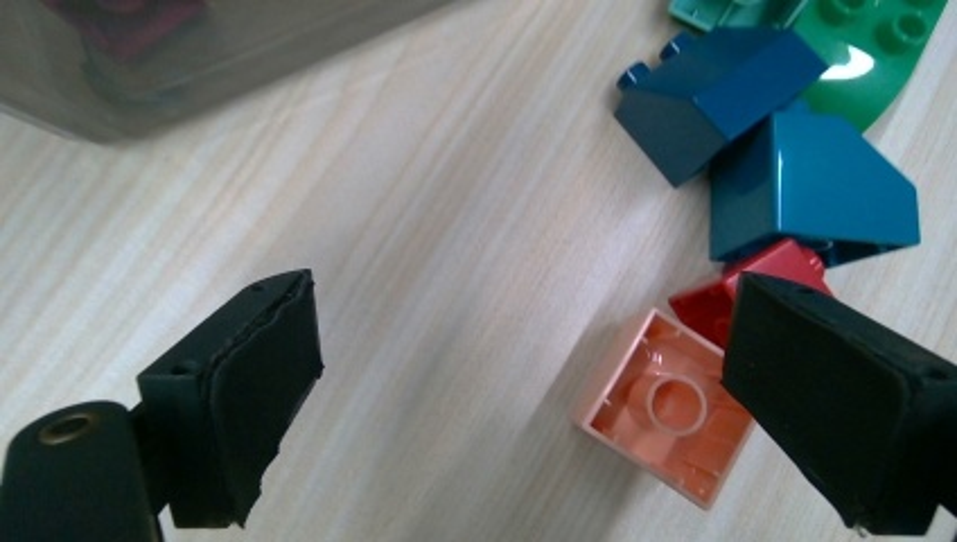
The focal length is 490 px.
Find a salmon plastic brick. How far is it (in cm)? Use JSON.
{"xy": [655, 407], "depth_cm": 11.1}
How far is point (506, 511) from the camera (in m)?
0.127
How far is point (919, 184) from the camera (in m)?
0.141
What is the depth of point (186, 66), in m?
0.126
